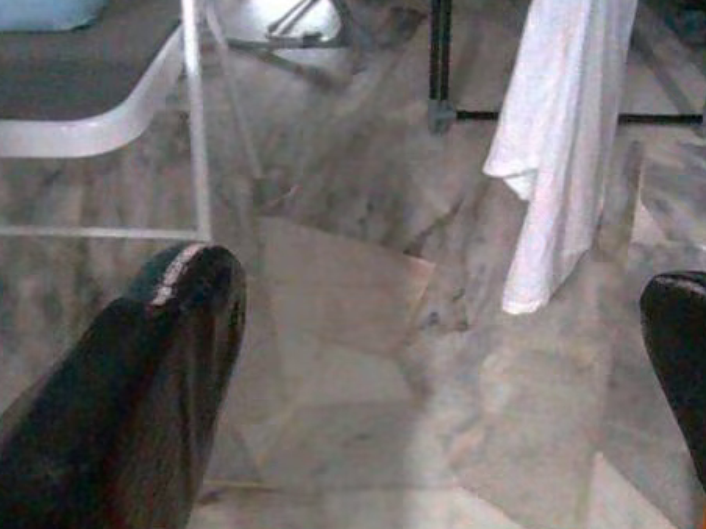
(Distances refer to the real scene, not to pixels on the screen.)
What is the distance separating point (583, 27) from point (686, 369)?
2.291 feet

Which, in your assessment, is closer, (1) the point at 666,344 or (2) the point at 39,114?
(1) the point at 666,344

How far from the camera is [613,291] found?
3.210 ft

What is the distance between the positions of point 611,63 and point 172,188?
770 mm

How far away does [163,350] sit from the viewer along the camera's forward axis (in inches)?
2.84

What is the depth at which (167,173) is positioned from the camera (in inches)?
47.07

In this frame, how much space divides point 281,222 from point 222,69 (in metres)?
0.27

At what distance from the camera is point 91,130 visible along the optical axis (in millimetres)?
650

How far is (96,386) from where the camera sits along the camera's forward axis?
0.07 metres

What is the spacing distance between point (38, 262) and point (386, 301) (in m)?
0.56

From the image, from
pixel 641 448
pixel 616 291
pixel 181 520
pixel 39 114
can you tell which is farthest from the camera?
pixel 616 291

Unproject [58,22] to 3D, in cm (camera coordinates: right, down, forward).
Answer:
(-34.7, -28.7, 76.8)

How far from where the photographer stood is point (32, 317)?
983 mm

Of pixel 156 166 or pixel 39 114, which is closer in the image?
pixel 39 114

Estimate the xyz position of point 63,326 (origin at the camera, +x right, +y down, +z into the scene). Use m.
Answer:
(-0.424, 0.091, 0.970)

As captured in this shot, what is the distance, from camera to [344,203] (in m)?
1.13

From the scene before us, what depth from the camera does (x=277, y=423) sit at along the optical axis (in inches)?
33.83

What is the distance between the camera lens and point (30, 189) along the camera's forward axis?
117.6cm

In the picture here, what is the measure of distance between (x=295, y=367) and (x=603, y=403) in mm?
433

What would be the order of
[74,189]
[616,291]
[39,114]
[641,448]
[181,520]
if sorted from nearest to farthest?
1. [181,520]
2. [39,114]
3. [641,448]
4. [616,291]
5. [74,189]

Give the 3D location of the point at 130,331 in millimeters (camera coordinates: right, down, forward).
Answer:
(-24, 7, 72)

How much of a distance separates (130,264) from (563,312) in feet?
2.26

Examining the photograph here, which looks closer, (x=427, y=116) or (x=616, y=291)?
(x=616, y=291)
